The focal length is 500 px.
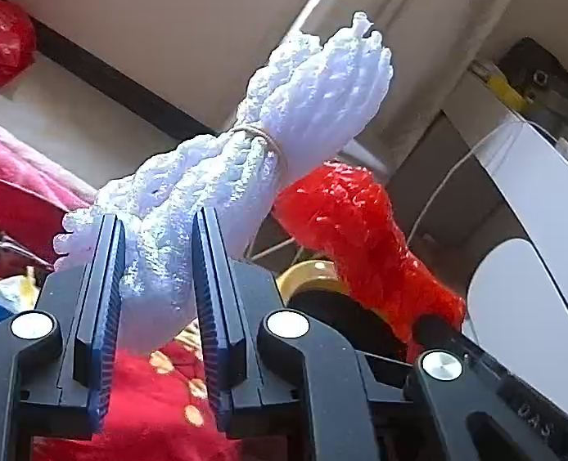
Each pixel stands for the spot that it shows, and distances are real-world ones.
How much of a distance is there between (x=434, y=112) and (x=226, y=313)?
1.469m

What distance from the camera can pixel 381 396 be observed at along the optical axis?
8.0 cm

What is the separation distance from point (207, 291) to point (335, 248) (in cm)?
17.9

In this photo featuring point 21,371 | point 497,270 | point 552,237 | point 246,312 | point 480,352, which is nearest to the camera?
point 21,371

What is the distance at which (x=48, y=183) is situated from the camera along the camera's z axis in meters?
0.378

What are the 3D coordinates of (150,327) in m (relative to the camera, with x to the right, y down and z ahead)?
(-0.032, 0.025, 0.120)

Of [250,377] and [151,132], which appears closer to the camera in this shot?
[250,377]

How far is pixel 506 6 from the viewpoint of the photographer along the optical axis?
126.3 cm

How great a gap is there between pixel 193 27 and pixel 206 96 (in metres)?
0.224

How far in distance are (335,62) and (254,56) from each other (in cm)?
136.7

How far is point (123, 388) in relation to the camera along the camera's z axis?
0.286m

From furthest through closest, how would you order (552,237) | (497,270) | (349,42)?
(497,270), (552,237), (349,42)

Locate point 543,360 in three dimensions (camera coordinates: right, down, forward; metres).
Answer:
(0.405, 0.216, 0.688)

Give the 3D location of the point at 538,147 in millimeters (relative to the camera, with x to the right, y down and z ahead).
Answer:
(536, -134, 942)

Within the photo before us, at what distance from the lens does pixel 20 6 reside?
53.21 inches

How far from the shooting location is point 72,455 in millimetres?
229

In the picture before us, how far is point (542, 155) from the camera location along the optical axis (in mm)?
924

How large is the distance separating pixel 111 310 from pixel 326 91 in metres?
0.101

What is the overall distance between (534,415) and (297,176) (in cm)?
14.2

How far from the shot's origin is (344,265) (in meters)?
0.275

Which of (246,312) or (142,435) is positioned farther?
(142,435)

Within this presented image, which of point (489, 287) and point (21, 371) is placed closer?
point (21, 371)

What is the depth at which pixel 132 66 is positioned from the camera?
1480 mm
